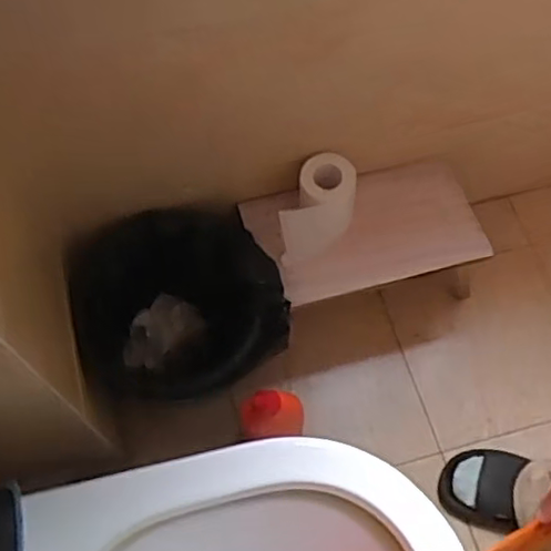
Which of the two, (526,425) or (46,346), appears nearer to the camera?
(46,346)

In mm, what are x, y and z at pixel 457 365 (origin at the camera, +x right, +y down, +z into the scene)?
(316, 154, 1211)

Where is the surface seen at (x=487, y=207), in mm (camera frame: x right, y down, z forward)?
(407, -132, 1313)

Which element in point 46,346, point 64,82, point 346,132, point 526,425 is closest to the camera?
point 64,82

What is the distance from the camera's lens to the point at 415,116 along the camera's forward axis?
100.0cm

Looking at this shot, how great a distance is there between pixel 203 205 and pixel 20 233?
0.28 metres

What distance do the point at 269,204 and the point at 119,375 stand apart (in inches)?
13.55

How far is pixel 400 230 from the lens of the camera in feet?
3.45

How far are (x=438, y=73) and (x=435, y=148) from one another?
0.18m

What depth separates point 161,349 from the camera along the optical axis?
1123 mm

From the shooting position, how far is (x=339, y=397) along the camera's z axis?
1163 mm

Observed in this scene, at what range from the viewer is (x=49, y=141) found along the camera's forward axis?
80.9 cm

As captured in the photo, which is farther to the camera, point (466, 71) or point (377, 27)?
point (466, 71)

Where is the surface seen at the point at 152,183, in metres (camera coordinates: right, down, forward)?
(-0.176, -0.132, 0.960)

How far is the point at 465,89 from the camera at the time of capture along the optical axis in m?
0.96

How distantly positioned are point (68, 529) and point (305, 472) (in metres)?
0.25

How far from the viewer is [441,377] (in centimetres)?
119.5

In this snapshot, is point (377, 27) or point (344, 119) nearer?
point (377, 27)

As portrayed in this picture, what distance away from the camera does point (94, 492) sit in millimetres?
718

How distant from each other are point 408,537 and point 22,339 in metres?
0.53

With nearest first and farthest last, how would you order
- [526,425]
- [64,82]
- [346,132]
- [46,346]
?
[64,82], [46,346], [346,132], [526,425]

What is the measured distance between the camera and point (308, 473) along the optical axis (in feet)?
2.39

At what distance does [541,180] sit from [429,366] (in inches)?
17.33
